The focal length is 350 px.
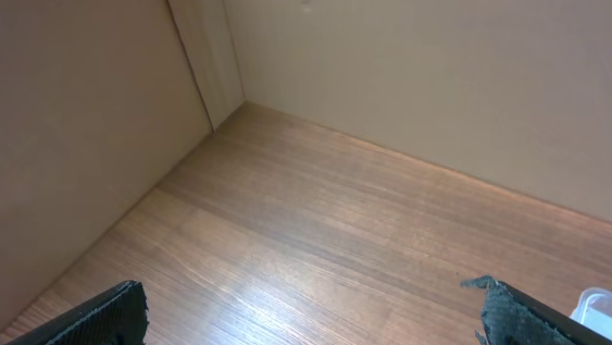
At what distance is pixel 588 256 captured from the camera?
0.494 metres

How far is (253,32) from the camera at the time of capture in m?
0.661

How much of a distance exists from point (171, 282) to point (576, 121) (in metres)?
0.613

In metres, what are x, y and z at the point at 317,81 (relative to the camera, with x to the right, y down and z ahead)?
(0.023, -0.170, 0.657)

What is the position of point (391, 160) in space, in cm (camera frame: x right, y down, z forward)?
(16.2, -2.2, 65.7)

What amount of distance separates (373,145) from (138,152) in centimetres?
43.1

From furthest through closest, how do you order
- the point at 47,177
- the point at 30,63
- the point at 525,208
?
the point at 525,208, the point at 47,177, the point at 30,63

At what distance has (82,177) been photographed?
0.556 metres

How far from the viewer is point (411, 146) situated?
2.111 feet

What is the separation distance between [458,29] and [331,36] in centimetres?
20.0

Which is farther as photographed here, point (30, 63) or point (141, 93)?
point (141, 93)

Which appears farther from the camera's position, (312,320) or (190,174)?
(190,174)

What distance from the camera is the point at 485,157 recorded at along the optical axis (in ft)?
1.866

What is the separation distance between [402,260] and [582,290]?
0.241m

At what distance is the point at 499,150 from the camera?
0.545 m

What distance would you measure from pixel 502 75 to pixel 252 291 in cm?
45.9

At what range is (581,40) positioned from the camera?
1.265 ft

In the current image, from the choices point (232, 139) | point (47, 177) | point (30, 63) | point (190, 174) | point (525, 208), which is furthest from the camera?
point (232, 139)

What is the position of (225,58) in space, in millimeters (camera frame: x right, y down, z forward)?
(-163, -232, 723)

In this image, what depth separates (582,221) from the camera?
0.532 meters

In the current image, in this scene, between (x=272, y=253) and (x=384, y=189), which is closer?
(x=272, y=253)

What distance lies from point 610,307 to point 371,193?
34.4cm

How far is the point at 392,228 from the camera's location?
0.562 m
